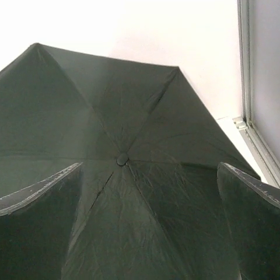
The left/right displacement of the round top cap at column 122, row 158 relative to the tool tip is 0.046 m left.
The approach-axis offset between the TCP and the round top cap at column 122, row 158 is 0.126 m.
